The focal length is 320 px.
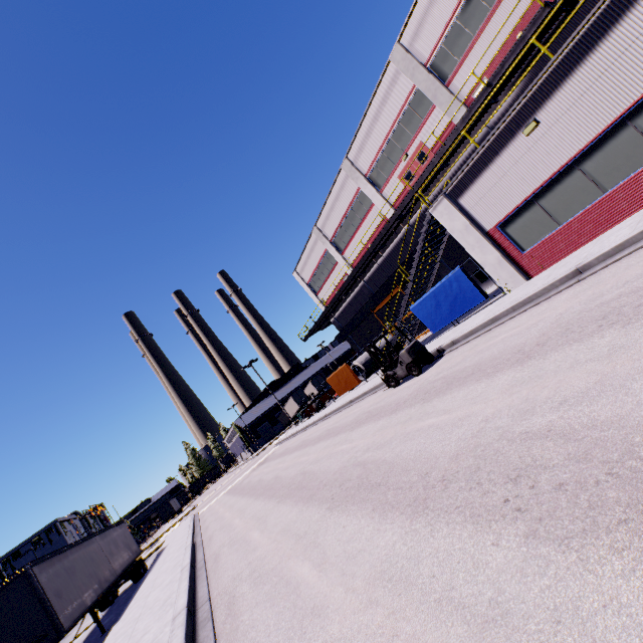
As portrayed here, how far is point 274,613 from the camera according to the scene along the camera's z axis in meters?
4.62

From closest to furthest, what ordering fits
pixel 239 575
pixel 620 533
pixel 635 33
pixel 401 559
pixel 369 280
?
pixel 620 533 → pixel 401 559 → pixel 239 575 → pixel 635 33 → pixel 369 280

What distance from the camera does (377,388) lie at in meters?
18.2

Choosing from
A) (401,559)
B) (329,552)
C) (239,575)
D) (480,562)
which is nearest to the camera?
(480,562)

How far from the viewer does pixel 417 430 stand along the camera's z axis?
720cm

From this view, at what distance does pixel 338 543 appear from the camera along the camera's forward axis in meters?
5.14

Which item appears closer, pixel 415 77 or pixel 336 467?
pixel 336 467

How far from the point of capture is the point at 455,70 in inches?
712

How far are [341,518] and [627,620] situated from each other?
4.74 meters

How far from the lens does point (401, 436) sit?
7.64 m

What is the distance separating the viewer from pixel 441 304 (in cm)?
1631

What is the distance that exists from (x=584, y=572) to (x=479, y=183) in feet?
43.6

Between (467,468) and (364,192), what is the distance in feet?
83.2

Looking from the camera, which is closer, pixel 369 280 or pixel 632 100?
pixel 632 100

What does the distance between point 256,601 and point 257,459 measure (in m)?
41.9

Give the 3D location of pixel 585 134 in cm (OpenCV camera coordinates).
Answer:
(800, -569, 976)

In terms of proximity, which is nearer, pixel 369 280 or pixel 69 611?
pixel 69 611

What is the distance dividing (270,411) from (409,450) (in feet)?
230

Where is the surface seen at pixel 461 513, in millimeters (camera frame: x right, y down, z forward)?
(1575, 2162, 3613)

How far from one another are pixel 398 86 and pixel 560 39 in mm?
8758

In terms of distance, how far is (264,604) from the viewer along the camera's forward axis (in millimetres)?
5094

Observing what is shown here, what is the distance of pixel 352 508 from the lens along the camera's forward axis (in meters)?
5.95

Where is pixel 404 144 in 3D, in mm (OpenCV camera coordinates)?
(5756, -12315, 22328)
